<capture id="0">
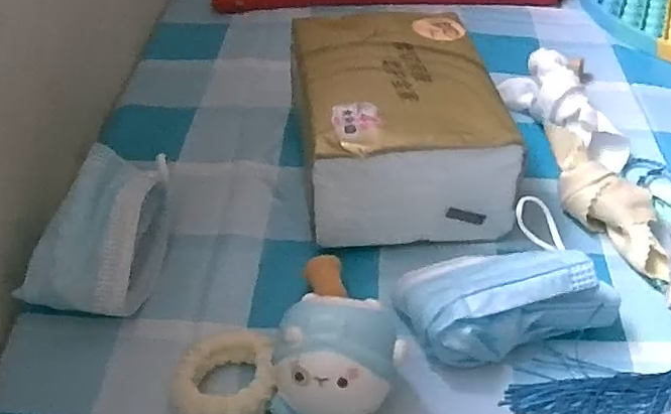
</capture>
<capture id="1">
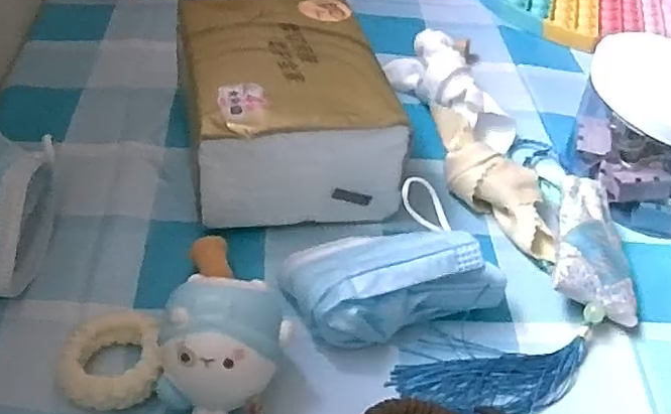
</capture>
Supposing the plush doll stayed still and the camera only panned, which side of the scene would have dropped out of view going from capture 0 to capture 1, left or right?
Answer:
Left.
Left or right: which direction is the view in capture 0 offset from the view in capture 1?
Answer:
Left.
